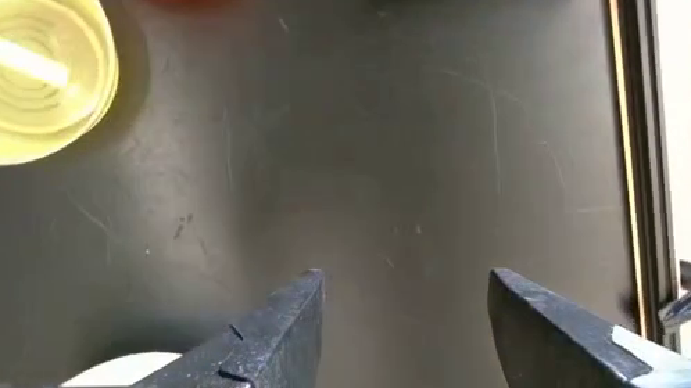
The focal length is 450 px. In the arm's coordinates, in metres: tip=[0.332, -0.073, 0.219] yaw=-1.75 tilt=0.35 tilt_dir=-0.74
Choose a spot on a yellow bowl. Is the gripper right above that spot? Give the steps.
Yellow bowl: at (24, 46)
Spot straight below the gripper: (330, 224)
Offset right in the image: about -0.183 m
Offset up in the image: about 0.109 m
Image right, in the arm's axes = (cos(yaw), sin(yaw)) = (cos(-1.75), sin(-1.75)) = (-0.178, -0.984)
Image up, in the arm's axes = (-sin(yaw), cos(yaw)) = (0.984, -0.178)
Move = offset right * image right + offset up * image up = -0.183 * (-0.178, -0.984) + 0.109 * (0.984, -0.178) = (0.140, 0.161) m
Goal = tip + move = (0.332, -0.073) + (0.140, 0.161) = (0.472, 0.088) m
Distance to move = sqrt(0.140^2 + 0.161^2) = 0.213 m
Lined up (within 0.02 m)? 0.213 >= 0.02, so no
